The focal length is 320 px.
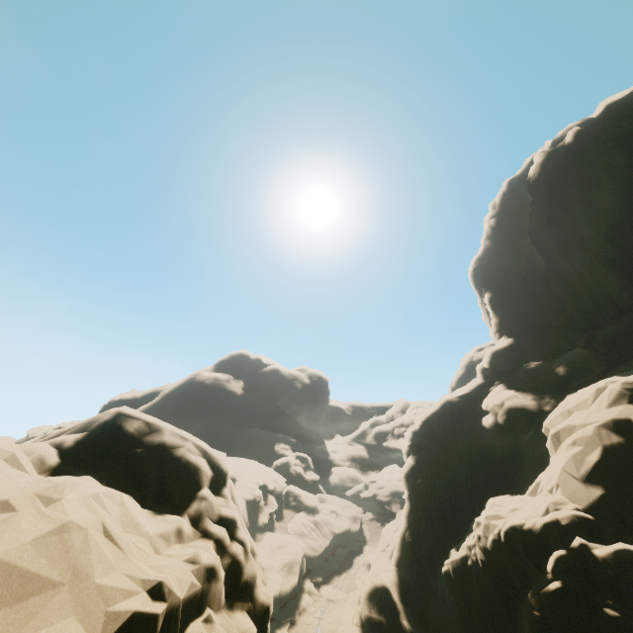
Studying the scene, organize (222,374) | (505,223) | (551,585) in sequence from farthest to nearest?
(222,374), (505,223), (551,585)

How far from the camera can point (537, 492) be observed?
18359 millimetres

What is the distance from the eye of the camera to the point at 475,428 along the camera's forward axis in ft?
86.3

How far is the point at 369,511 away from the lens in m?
57.9

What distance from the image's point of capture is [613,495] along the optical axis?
14.2 m

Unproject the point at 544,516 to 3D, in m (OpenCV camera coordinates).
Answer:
(11.13, 9.78, 15.45)

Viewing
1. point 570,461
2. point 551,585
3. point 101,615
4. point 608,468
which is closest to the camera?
point 101,615

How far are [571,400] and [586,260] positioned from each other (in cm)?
1468

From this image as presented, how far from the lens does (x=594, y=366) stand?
23.3 m

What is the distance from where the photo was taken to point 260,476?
42781 millimetres

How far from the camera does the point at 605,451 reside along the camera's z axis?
49.9ft

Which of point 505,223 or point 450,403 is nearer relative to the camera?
point 450,403

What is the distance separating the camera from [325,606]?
3158 cm

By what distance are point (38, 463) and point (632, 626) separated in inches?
757

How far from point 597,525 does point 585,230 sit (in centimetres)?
2308

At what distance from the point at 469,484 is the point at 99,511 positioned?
26.6 m

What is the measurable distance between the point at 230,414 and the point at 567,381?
208ft

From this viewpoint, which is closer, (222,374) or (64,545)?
(64,545)

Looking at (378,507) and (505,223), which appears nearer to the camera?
(505,223)

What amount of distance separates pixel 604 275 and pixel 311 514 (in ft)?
142

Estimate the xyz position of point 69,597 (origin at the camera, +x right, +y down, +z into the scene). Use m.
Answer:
(-2.68, 3.06, 3.44)

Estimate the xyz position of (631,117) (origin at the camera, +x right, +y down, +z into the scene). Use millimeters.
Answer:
(25800, -16323, 25922)

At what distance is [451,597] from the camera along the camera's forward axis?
2048 centimetres
